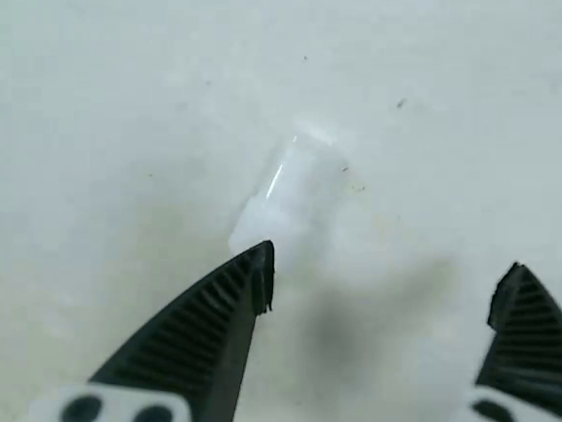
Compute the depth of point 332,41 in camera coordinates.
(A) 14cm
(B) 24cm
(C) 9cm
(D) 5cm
(A)
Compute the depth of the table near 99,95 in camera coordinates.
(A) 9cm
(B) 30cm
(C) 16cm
(C)
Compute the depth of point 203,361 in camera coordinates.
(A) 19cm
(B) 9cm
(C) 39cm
(B)
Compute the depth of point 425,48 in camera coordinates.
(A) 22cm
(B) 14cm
(B)
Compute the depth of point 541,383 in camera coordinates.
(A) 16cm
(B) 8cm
(B)
